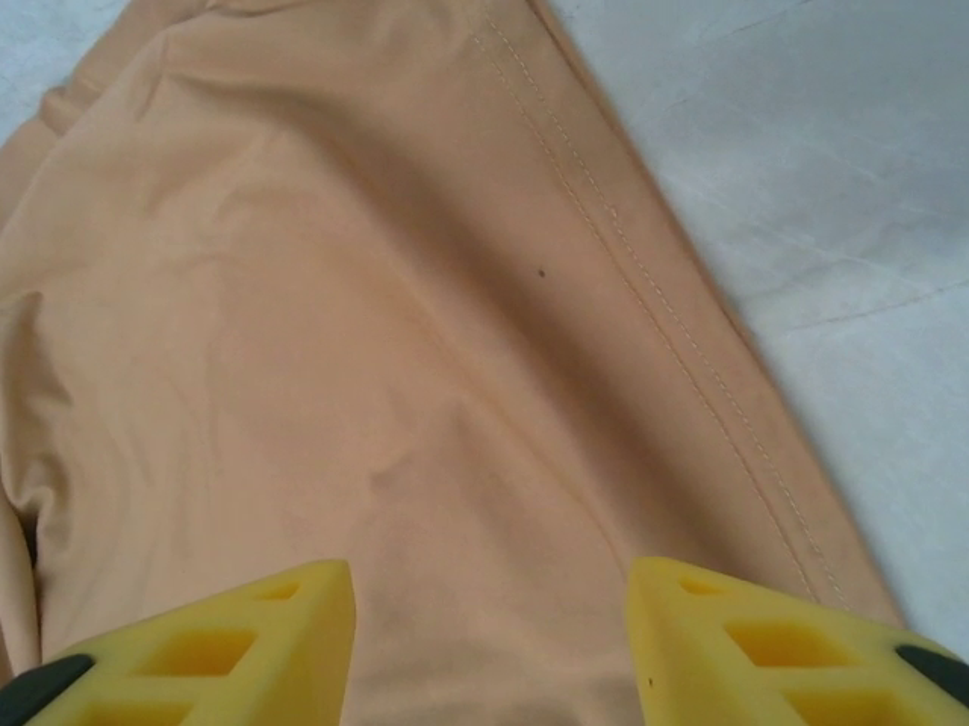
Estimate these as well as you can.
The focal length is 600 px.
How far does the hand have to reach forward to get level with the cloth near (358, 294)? about 124 mm
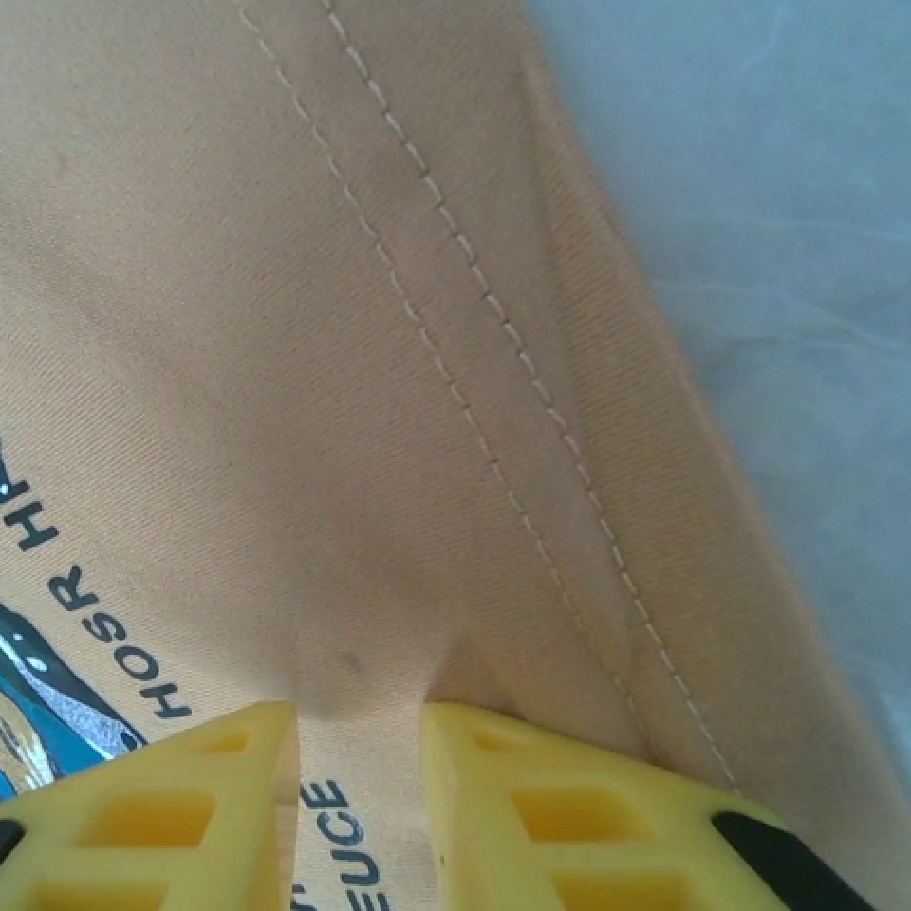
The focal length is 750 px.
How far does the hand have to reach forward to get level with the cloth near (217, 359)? about 8 mm
